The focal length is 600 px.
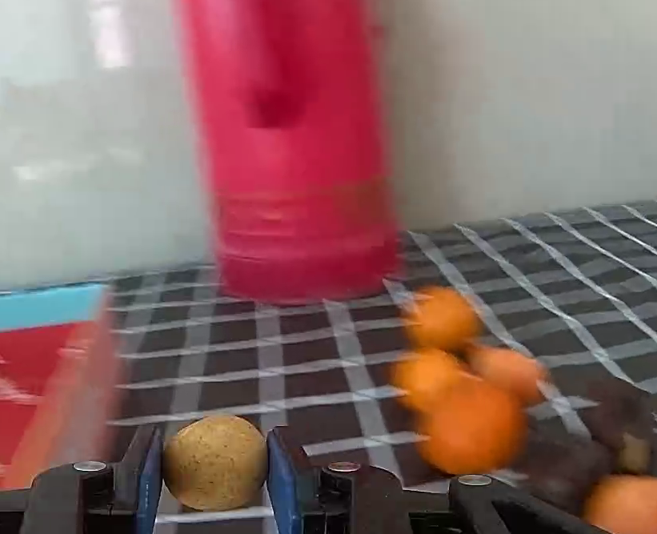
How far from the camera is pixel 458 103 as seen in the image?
541 mm

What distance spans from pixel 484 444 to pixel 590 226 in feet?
1.199

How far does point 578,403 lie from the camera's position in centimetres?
27.2

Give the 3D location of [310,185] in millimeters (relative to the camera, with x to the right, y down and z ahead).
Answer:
(-12, -55, 400)

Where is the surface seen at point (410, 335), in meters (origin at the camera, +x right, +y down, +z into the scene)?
(0.046, 0.038, 0.330)

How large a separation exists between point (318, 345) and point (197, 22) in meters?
0.224

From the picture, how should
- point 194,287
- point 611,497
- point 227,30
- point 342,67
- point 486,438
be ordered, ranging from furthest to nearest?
point 194,287 > point 342,67 > point 227,30 > point 486,438 > point 611,497

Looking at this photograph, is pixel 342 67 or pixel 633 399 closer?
pixel 633 399

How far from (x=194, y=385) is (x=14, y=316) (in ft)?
0.383

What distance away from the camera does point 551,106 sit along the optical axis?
1.815ft

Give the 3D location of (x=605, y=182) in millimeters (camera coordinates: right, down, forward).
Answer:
(298, -90, 586)

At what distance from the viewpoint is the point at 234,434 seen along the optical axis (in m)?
0.134

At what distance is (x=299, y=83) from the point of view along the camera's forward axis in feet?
1.226

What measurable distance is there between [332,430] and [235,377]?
0.078 metres

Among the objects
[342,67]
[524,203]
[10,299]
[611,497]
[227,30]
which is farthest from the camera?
[524,203]

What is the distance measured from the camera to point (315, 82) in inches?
14.90

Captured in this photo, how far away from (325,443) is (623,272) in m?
0.282

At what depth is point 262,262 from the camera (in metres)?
0.417

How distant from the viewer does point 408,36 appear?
51.7 centimetres

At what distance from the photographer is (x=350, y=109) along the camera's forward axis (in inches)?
15.71

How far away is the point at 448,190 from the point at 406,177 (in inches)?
1.75

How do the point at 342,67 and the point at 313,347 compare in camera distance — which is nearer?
the point at 313,347

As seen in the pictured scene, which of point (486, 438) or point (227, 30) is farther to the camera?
point (227, 30)
